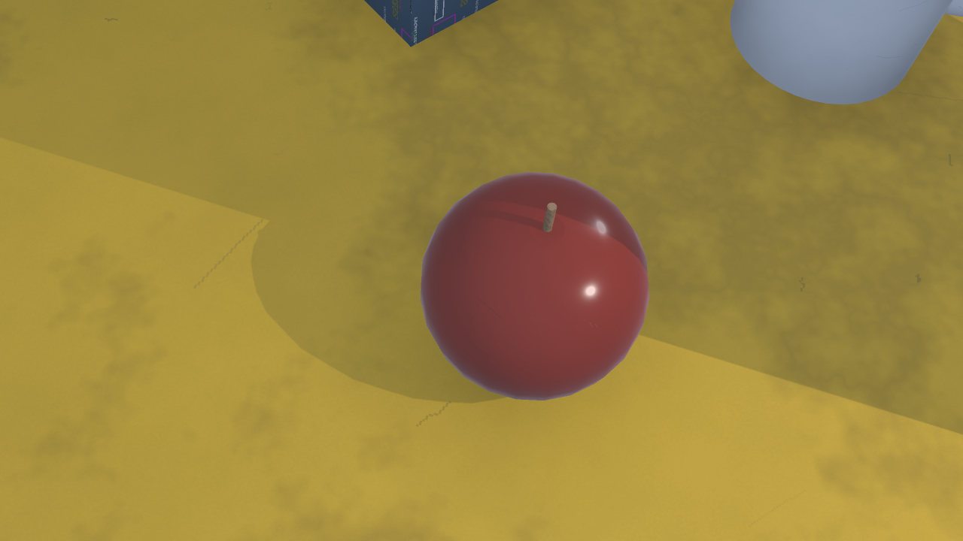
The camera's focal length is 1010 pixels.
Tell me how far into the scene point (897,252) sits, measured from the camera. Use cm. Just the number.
34.6

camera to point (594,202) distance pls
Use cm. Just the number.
27.9

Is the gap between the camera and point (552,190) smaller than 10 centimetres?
no

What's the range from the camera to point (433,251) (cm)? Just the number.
28.1

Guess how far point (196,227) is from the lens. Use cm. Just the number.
33.2

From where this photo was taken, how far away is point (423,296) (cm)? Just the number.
28.6

